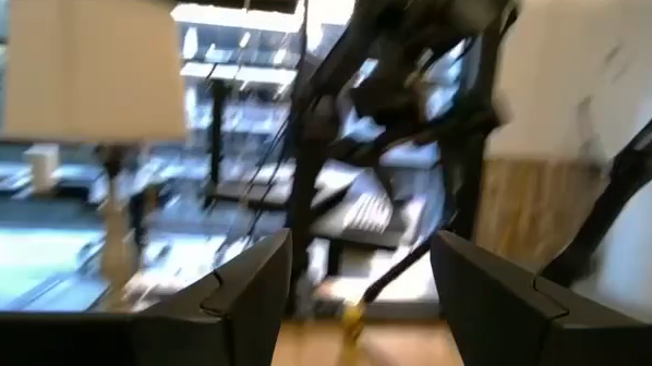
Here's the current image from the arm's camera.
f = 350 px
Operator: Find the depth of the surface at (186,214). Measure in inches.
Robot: Approximately 134.4in
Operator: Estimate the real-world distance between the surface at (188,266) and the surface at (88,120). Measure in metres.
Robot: Approximately 2.596m
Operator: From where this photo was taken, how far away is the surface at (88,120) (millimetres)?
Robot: Approximately 456mm
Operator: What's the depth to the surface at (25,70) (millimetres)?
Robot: Approximately 462mm
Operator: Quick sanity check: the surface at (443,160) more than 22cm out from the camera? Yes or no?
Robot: Yes
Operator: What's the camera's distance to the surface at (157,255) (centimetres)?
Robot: Approximately 290.3cm
